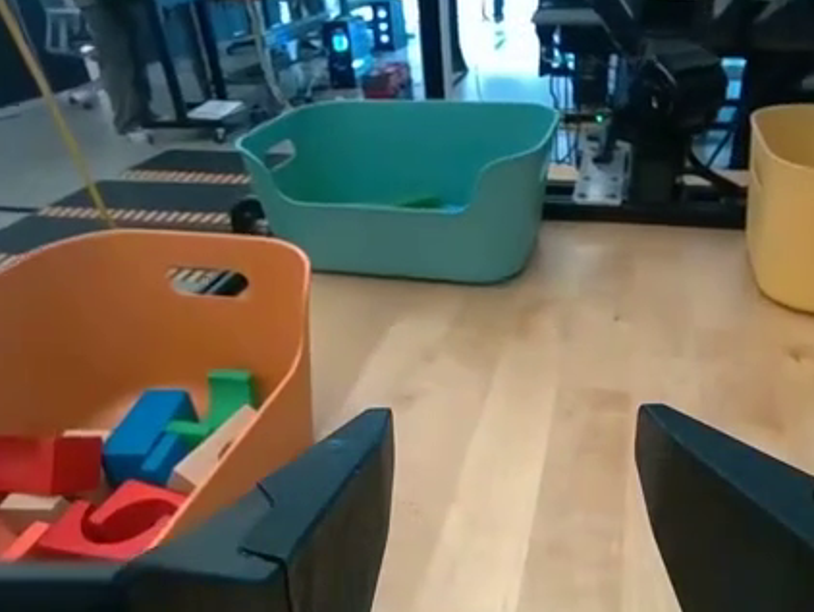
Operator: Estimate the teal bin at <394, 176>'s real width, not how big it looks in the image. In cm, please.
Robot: Roughly 25.6 centimeters.
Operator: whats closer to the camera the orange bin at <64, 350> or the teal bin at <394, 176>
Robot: Going with the orange bin.
